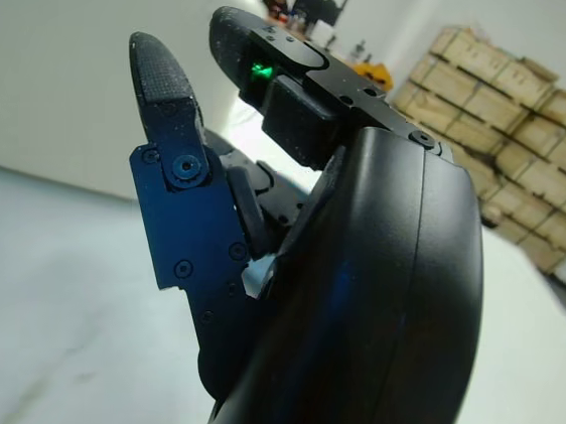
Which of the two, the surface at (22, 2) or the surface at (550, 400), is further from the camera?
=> the surface at (550, 400)
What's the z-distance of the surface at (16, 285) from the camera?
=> 5.9 inches
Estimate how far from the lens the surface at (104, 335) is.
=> 6.0 inches
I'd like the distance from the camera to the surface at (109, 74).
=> 6.6 inches
